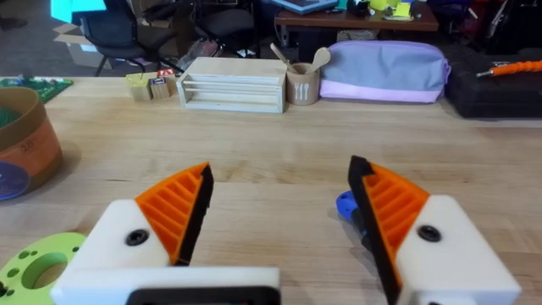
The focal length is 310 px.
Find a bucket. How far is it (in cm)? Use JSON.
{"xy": [30, 152], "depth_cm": 37.9}
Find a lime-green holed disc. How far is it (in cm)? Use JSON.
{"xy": [52, 251], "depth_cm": 31.0}
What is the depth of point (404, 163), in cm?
42.7
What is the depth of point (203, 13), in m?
2.44
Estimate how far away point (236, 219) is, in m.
0.36
